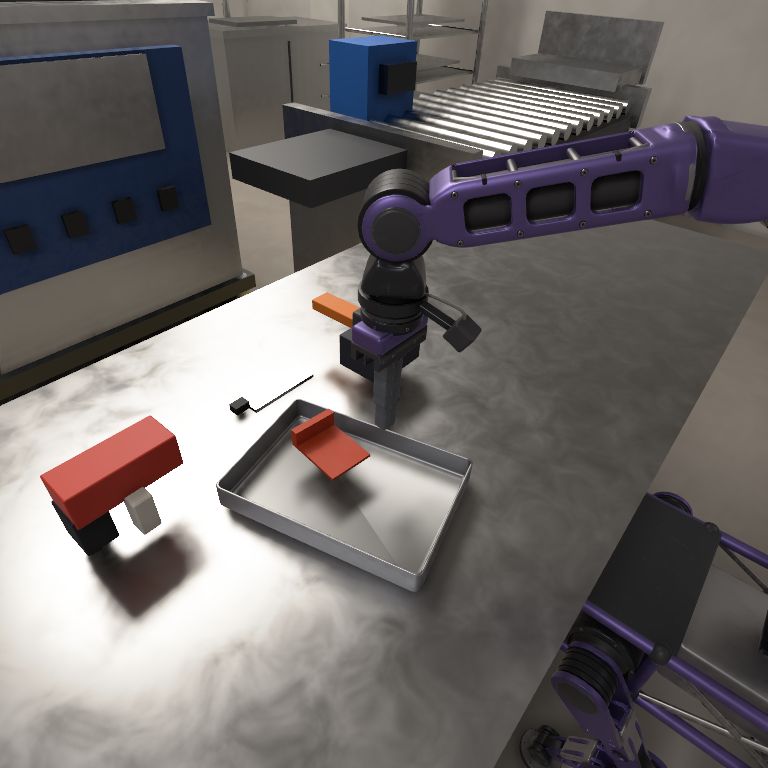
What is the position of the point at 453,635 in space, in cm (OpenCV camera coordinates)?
(6.9, 24.9, 52.0)

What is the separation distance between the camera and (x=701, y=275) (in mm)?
1168

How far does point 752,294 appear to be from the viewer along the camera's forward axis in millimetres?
1108

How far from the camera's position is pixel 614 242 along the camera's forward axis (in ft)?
4.230

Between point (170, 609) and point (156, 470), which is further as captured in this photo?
point (156, 470)

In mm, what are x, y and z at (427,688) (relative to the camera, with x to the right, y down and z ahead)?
(40, 279, 481)

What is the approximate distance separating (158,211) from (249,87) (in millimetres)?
2875

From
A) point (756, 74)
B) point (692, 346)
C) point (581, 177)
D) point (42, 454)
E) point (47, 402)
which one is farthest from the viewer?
point (756, 74)

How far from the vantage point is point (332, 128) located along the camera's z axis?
1.912 m

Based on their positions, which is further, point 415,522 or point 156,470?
point 415,522

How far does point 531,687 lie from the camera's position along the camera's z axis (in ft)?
1.593

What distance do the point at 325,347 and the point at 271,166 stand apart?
35.85 inches

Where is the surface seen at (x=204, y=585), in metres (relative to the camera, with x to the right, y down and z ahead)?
(-0.188, 0.211, 0.550)

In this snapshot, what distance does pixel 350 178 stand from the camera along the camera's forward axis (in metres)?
1.596

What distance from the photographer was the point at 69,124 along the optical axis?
1.675 m

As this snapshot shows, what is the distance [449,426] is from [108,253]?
1.745 meters

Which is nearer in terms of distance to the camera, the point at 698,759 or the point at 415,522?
the point at 415,522

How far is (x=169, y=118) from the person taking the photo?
1929mm

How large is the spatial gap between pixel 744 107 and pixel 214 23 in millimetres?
3968

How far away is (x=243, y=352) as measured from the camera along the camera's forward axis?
2.858 ft

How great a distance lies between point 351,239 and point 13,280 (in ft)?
3.898

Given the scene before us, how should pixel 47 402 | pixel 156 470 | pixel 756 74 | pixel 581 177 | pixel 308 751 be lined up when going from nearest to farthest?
pixel 581 177 < pixel 308 751 < pixel 156 470 < pixel 47 402 < pixel 756 74

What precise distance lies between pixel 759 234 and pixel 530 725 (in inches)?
147.36
